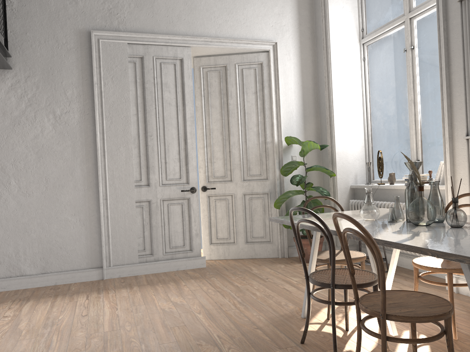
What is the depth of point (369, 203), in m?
2.73
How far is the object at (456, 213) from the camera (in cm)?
226.1
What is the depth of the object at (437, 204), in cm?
250.2
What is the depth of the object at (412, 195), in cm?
258.7
